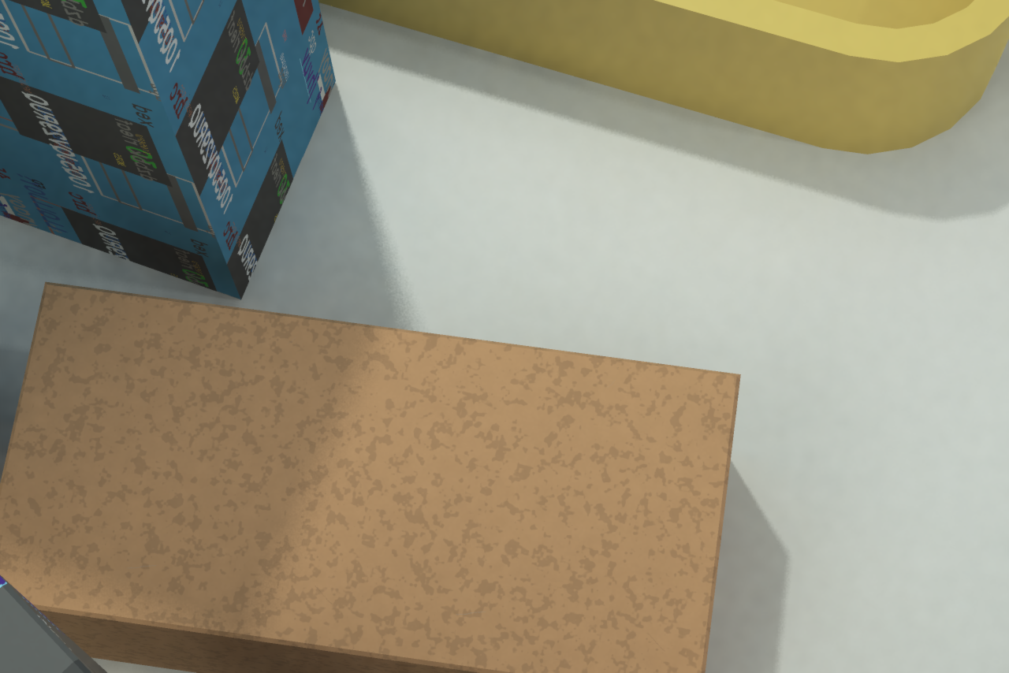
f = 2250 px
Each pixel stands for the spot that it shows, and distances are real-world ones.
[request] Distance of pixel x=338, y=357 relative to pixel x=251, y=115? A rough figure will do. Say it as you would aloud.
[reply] six centimetres
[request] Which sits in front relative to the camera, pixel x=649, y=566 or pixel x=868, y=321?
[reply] pixel x=649, y=566
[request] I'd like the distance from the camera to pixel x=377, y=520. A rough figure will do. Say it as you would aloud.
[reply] forty-five centimetres
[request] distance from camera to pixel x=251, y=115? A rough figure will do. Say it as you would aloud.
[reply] forty-eight centimetres
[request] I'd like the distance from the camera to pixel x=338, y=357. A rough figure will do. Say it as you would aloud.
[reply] forty-six centimetres
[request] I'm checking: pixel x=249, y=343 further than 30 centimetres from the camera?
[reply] yes
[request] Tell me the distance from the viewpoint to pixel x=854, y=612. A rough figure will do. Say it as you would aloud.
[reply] fifty centimetres
